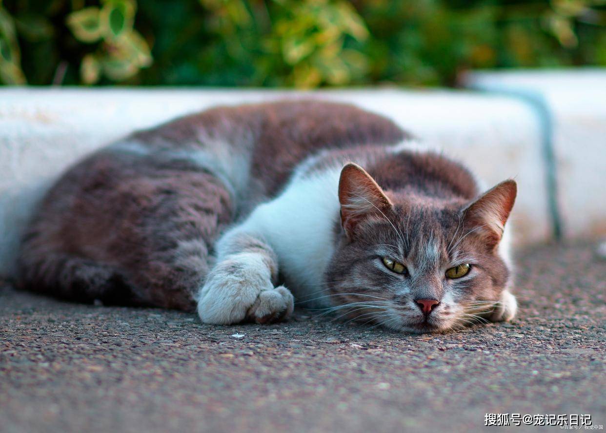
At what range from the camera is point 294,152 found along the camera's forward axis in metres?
2.99

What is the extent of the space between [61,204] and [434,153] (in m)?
1.69

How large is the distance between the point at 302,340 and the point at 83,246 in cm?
119

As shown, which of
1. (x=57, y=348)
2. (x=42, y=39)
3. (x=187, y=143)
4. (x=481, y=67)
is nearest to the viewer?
(x=57, y=348)

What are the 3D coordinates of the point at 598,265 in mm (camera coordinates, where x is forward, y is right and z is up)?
(3451, 1615, -267)

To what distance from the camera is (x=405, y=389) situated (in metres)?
1.64

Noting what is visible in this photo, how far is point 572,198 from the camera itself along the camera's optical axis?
13.2 feet

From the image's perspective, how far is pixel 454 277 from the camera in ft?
7.30

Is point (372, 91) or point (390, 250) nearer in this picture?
point (390, 250)

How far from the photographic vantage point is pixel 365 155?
2.74 meters

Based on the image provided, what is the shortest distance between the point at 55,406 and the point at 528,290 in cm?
222

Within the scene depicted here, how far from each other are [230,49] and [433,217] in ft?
7.99

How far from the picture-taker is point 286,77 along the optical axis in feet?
14.5

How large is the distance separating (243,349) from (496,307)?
3.32ft

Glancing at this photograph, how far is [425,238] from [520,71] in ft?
10.5

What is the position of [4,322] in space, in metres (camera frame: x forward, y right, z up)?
(2.27, -1.07, -0.38)

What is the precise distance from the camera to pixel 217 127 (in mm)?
3068

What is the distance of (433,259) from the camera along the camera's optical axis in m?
2.18

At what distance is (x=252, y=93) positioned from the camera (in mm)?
3779

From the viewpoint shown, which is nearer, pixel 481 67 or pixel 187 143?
pixel 187 143

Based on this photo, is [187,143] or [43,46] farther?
[43,46]

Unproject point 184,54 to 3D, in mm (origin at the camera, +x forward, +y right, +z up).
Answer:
(4277, -805, 1094)

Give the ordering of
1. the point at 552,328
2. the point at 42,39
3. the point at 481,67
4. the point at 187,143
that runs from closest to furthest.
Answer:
the point at 552,328 → the point at 187,143 → the point at 42,39 → the point at 481,67
